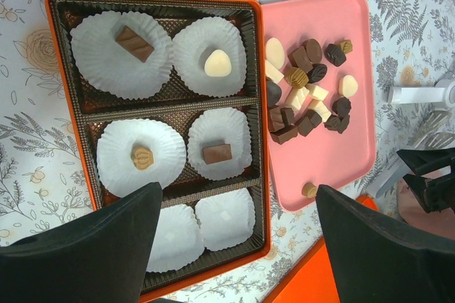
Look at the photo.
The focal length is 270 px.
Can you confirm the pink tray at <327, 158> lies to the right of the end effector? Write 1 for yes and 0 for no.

1

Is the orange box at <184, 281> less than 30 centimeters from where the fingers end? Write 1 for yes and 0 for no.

1

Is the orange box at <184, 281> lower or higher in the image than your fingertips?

Lower.

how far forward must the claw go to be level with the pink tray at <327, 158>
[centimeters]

21.1 centimeters.

